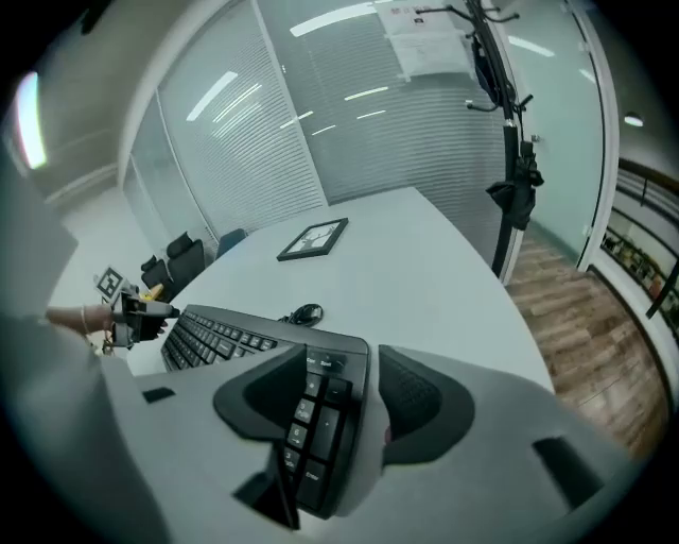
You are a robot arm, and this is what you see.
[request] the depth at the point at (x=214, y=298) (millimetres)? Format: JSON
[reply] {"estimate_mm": 352}
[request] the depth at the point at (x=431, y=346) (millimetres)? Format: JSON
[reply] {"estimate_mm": 125}
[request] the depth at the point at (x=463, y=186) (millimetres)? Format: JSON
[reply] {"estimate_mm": 603}
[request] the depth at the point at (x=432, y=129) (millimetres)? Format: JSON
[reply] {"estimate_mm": 505}
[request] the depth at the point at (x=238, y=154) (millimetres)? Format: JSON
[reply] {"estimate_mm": 747}
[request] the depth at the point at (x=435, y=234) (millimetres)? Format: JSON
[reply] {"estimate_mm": 276}
